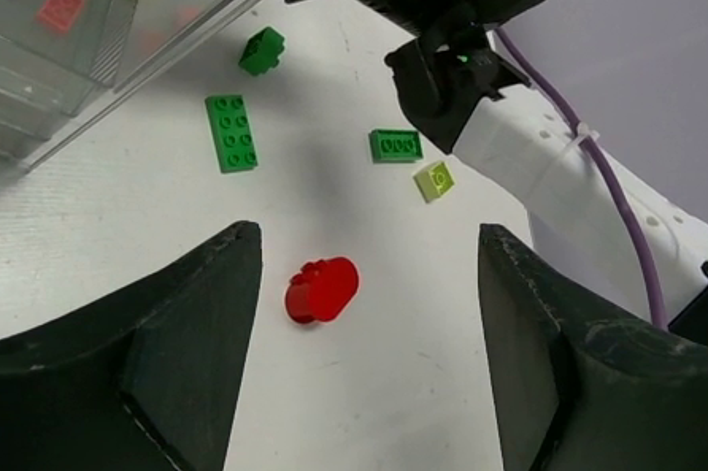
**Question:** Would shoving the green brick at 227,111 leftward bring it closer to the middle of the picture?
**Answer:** No

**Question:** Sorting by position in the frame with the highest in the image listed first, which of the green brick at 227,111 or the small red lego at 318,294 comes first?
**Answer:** The green brick

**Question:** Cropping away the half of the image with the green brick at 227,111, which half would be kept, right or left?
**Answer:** Right

